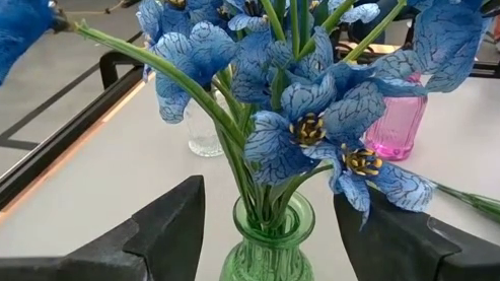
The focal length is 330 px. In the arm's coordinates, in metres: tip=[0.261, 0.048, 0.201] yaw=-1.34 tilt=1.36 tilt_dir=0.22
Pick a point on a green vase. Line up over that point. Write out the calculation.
Green vase: at (266, 266)
Where the gripper would land: (269, 192)
Offset right in the image ≈ 0.009 m
Offset up in the image ≈ 0.050 m (as if seen from straight overhead; perspective puts the point's pixel below the landing spot)
Image right, in the arm's axes = (cos(yaw), sin(yaw)) = (cos(-1.34), sin(-1.34)) = (0.229, -0.973)
Image up, in the arm's axes = (-sin(yaw), cos(yaw)) = (0.973, 0.229)
Move = offset right * image right + offset up * image up = 0.009 * (0.229, -0.973) + 0.050 * (0.973, 0.229) = (0.051, 0.003) m
Goal = tip + move = (0.261, 0.048) + (0.051, 0.003) = (0.312, 0.051) m
Distance to move = sqrt(0.051^2 + 0.003^2) = 0.051 m
Lined up already (within 0.02 m)? 0.051 >= 0.02, so no
